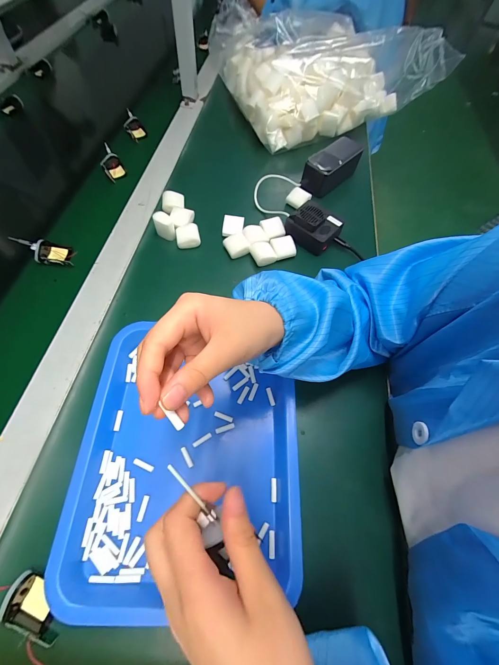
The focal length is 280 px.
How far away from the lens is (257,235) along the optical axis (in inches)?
18.25

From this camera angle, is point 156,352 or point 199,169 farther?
point 199,169

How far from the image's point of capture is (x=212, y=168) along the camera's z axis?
61.2cm

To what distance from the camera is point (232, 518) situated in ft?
0.529

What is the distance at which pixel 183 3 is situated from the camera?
517 millimetres

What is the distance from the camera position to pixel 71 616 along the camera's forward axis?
22.6 cm

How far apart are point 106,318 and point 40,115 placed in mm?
974

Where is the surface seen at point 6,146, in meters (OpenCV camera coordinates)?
(-0.736, -0.564, 0.843)

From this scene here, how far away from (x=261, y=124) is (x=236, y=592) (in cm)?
70.2

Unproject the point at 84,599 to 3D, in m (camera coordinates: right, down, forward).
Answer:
(-0.140, 0.227, 0.236)

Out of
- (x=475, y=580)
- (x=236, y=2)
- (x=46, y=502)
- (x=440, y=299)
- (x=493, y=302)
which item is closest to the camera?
(x=475, y=580)

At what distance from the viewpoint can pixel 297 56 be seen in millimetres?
575

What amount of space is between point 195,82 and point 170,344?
0.837 m

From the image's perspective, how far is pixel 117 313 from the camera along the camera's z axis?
38.9 centimetres

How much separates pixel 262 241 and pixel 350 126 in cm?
42.6

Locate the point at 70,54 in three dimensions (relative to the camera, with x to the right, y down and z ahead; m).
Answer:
(-0.736, -1.146, 1.145)

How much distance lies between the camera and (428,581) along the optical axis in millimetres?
218

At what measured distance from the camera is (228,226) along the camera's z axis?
1.519 feet

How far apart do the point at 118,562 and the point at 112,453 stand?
0.321ft

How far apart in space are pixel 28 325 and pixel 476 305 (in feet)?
1.743

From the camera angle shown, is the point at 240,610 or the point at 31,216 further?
the point at 31,216

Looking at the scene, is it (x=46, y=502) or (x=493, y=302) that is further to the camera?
(x=46, y=502)

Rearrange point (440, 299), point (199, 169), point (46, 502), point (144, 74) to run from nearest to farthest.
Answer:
point (440, 299), point (46, 502), point (199, 169), point (144, 74)
